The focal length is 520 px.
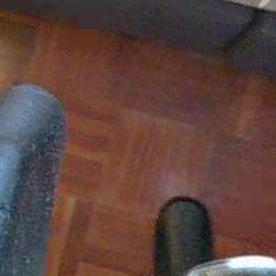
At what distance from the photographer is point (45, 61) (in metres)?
0.668

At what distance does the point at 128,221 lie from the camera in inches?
26.38

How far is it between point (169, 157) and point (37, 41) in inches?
9.06

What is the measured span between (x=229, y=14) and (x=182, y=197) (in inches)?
11.61

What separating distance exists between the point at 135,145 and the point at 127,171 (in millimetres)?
36

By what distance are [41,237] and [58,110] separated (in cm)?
2.5

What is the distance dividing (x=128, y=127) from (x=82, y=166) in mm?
78

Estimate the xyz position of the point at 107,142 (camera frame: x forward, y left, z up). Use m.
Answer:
(0.671, 0.039, -0.004)

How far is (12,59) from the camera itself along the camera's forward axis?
66.8 cm

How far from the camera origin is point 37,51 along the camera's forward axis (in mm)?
668

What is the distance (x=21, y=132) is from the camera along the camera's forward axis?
0.259ft

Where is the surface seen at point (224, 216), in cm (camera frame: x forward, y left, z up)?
(67.0, -11.1, -9.9)

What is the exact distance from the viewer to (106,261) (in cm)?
66.9

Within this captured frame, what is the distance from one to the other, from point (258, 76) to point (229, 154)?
0.109m

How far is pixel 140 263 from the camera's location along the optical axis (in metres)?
0.669

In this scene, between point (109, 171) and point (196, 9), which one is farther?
point (109, 171)

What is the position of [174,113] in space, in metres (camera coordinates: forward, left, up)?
(0.670, -0.047, 0.034)

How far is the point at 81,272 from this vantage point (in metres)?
0.668

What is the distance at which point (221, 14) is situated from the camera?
0.442 meters
